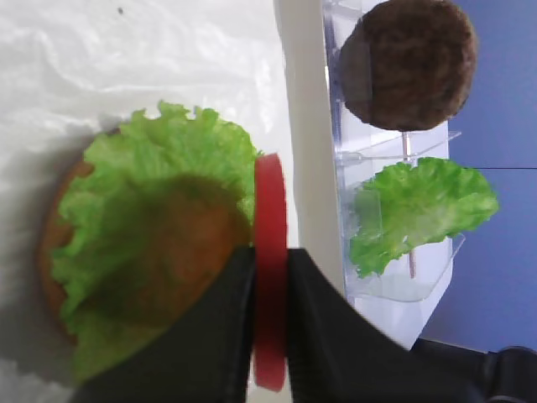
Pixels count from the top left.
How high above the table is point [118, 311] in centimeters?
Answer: Its height is 1.8 centimeters.
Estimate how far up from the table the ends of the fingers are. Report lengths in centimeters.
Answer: The drop is 6.9 centimeters.
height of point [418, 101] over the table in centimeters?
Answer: Its height is 5.6 centimeters.
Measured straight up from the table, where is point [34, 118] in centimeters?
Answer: Its height is 0.0 centimeters.
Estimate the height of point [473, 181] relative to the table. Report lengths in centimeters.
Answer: It's 7.7 centimeters up.
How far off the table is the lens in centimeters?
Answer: The camera is at 14.2 centimeters.
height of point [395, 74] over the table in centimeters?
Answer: It's 4.2 centimeters up.
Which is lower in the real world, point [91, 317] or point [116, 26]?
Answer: Point [116, 26] is lower.
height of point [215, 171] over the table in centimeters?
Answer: Its height is 1.8 centimeters.
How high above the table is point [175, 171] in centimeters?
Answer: Its height is 1.8 centimeters.
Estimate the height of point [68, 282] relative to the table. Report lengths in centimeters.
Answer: Its height is 2.2 centimeters.
